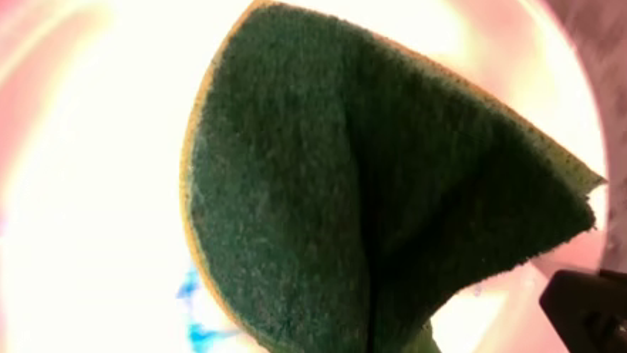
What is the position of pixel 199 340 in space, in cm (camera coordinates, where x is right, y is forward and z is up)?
(-3.2, 13.3, -4.7)

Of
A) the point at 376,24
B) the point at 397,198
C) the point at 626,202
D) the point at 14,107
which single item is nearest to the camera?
the point at 397,198

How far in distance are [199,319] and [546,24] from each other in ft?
0.461

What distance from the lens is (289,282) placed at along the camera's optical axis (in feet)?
0.279

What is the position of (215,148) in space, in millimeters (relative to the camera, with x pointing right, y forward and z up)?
(-18, 90, 5)

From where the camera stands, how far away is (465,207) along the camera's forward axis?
0.090 meters

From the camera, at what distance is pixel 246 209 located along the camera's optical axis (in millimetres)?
88

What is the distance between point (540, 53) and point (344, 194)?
0.340 feet

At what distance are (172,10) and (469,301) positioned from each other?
132mm

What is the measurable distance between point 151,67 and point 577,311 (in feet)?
0.467

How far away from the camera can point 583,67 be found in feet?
0.515

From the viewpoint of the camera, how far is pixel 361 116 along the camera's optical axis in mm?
90

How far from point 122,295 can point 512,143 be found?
0.103 meters

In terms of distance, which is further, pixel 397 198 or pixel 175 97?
pixel 175 97

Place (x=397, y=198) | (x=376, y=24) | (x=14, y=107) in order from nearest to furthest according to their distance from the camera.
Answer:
(x=397, y=198) < (x=14, y=107) < (x=376, y=24)

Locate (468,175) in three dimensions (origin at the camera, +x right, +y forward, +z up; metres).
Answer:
(0.031, 0.089, 0.000)

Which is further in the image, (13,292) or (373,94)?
(13,292)

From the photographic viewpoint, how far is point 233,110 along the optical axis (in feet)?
0.297

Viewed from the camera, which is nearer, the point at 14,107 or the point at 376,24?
the point at 14,107

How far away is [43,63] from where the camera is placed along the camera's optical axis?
0.108 metres

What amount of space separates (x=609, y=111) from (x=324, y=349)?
0.485 feet

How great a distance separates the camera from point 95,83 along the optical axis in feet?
0.368

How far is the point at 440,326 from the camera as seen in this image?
0.160m
